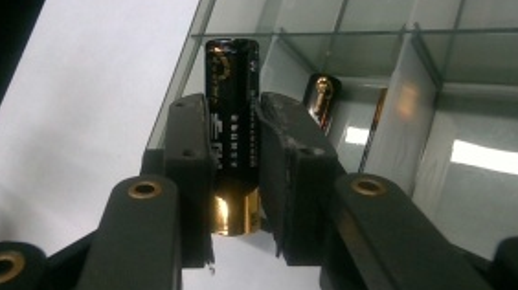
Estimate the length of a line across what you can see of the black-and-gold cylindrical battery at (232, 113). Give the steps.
Physical size: about 5.0 cm
Opposite edges: (232, 39), (234, 233)
Apparent size = sqrt((234 - 232)^2 + (233 - 39)^2) = 194 px
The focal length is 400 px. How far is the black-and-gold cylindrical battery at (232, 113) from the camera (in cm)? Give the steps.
Depth = focal length * physical size / apparent size = 400 * 5.0 / 194 = 10.3 cm
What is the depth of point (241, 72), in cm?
10.1
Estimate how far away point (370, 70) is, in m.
0.157
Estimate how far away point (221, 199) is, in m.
0.104
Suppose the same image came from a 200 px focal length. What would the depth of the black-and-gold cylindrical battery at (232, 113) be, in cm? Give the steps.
Depth = focal length * physical size / apparent size = 200 * 5.0 / 194 = 5.2 cm
